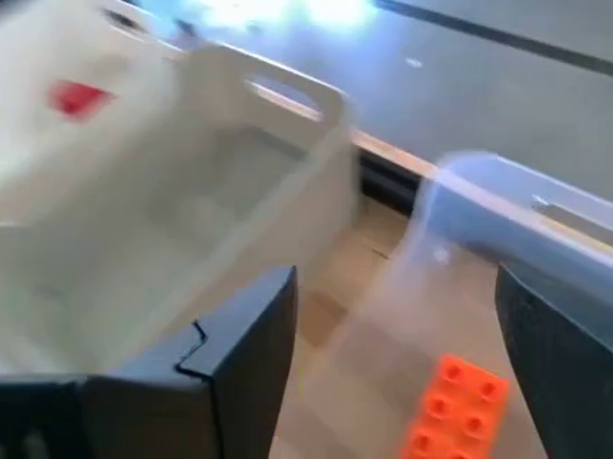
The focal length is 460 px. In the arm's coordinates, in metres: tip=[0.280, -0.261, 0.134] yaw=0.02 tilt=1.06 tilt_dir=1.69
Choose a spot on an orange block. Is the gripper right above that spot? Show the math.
Orange block: pixel (462, 401)
Spot straight below the gripper: (425, 412)
Gap right in the image ≈ 0.016 m
Gap up in the image ≈ 0.004 m
Image right, in the arm's axes = (cos(yaw), sin(yaw)) = (cos(0.02), sin(0.02)) = (1.000, 0.020)
Image up, in the arm's axes = (-sin(yaw), cos(yaw)) = (-0.020, 1.000)
Move = gap right × image right + gap up × image up = 0.016 × (1.000, 0.020) + 0.004 × (-0.020, 1.000) = (0.016, 0.004) m
Target = tip + move = (0.280, -0.261) + (0.016, 0.004) = (0.296, -0.257) m
Length of the move = √(0.016² + 0.004²) = 0.016 m
Lined up (within 0.02 m)? 0.016 < 0.02, so yes
